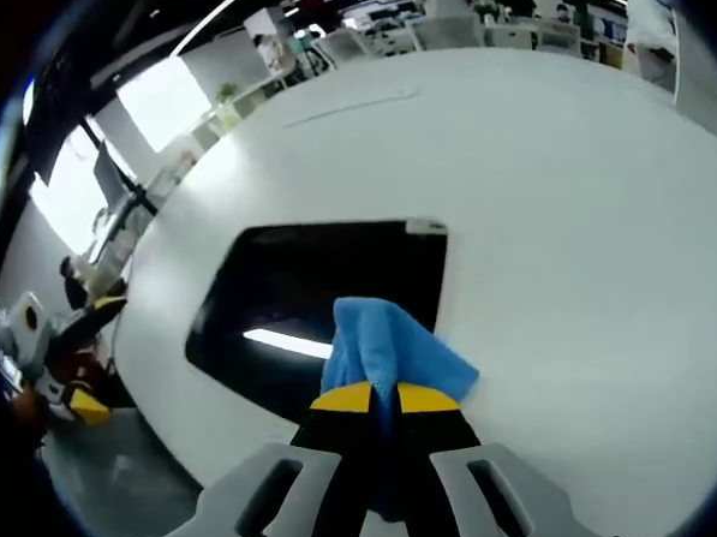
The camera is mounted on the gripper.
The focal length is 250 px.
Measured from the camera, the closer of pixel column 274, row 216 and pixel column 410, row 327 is pixel column 410, row 327.
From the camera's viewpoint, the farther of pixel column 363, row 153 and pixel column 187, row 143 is pixel column 187, row 143.
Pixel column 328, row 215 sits 0.234m from the camera.
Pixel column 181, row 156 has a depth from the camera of 3.456m.
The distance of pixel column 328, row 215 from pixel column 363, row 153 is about 0.106m.
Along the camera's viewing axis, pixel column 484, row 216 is 0.173m out.
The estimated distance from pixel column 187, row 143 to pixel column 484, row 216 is 5.125m.
